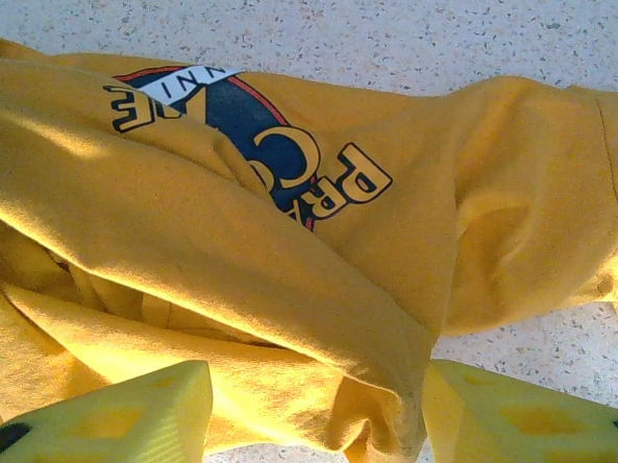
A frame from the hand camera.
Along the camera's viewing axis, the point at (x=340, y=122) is 21.4 centimetres out.
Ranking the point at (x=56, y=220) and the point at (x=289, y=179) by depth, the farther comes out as the point at (x=289, y=179).
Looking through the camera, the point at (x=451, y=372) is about 8.1 centimetres away.
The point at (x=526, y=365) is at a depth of 21.0 centimetres.
